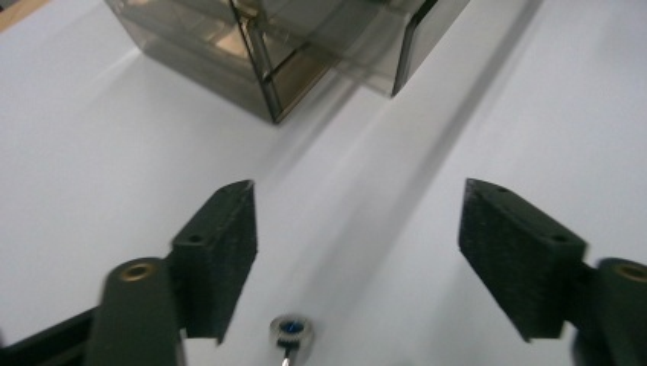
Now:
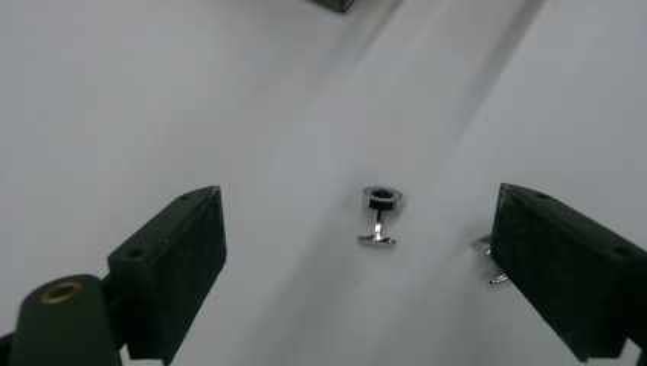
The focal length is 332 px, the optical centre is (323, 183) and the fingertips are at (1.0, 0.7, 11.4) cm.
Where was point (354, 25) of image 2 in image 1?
[287, 136]
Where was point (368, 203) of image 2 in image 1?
[273, 340]
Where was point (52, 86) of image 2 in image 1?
out of view
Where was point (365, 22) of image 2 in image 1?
[297, 134]
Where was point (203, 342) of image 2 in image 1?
out of view
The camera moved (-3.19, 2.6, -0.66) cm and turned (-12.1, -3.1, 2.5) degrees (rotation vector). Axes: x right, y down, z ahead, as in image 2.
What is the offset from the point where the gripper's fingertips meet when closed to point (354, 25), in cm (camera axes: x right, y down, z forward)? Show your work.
In image 1: (287, 136)
Lens distortion: small
With the camera's turn undone = (287, 136) rotated by (12.1, 3.1, -2.5) degrees = (300, 63)
Disparity in x = 300 − 354 = -54 px
Pixels from centre = 300 − 323 = -23 px
Depth = (focal length × move right − pixels from centre × move ahead) / disparity = (332 × (-3.19) − (-23) × (-0.66)) / (-54) = (-1059.08 − 15.18) / (-54) = -1074.26 / (-54) = 19.9 cm
Right of the camera = (x − centre x) × depth / focal length = (354 − 323) × 19.9 / 332 = 1.9 cm
Down from the camera = (y − centre y) × depth / focal length = (25 − 183) × 19.9 / 332 = -9.5 cm
Offset = (right, down, depth) − fingertips = (1.9, -9.5, 19.9) − (1.0, 0.7, 11.4) = (0.9, -10.2, 8.5) cm
If I closed now, would that point be between the fingertips? no
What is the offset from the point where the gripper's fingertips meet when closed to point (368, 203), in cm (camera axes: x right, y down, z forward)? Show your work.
In image 1: (273, 340)
Lens distortion: small
With the camera's turn undone = (273, 340) rotated by (12.1, 3.1, -2.5) degrees = (299, 262)
Disparity in x = 299 − 368 = -69 px
Pixels from centre = 299 − 323 = -24 px
Depth = (focal length × move right − pixels from centre × move ahead) / disparity = (332 × (-3.19) − (-24) × (-0.66)) / (-69) = (-1059.08 − 15.84) / (-69) = -1074.92 / (-69) = 15.6 cm
Right of the camera = (x − centre x) × depth / focal length = (368 − 323) × 15.6 / 332 = 2.1 cm
Down from the camera = (y − centre y) × depth / focal length = (203 − 183) × 15.6 / 332 = 0.9 cm
Offset = (right, down, depth) − fingertips = (2.1, 0.9, 15.6) − (1.0, 0.7, 11.4) = (1.1, 0.2, 4.2) cm
If I closed now, would that point be between the fingertips? no
